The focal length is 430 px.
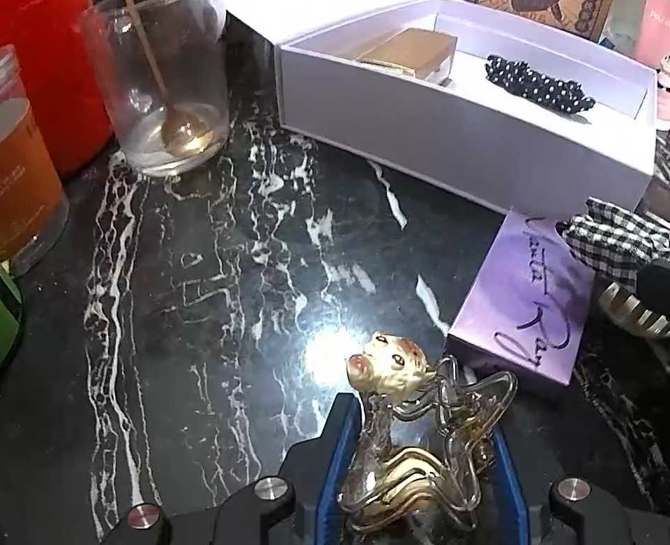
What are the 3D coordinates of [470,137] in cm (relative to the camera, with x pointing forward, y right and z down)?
(20.2, 6.6, -6.9)

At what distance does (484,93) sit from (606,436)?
278mm

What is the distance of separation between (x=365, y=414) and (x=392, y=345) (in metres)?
0.02

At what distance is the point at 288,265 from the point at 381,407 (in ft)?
0.36

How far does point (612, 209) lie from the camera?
0.14 metres

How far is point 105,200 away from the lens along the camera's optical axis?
0.24 m

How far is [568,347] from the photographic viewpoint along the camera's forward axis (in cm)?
14.5

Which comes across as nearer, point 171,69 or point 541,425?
point 541,425

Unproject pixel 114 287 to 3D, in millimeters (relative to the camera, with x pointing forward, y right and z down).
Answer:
(194, -110, 6)

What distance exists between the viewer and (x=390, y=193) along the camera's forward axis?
23.1cm

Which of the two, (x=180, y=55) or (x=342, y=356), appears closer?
(x=342, y=356)

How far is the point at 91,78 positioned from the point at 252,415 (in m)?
0.24

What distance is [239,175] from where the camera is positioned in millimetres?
247

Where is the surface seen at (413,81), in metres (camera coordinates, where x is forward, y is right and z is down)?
(0.202, 0.036, -0.097)

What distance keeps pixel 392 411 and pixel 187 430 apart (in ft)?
0.29

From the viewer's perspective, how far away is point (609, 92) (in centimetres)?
30.7

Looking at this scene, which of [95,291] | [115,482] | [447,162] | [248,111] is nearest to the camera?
[115,482]

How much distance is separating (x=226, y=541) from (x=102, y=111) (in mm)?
290

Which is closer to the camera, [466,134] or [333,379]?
[333,379]

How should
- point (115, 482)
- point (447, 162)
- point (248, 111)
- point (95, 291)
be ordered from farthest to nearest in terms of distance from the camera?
point (248, 111) → point (447, 162) → point (95, 291) → point (115, 482)

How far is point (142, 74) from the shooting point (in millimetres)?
193

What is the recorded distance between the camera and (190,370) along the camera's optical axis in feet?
0.54

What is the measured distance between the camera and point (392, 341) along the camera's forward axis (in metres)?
0.11
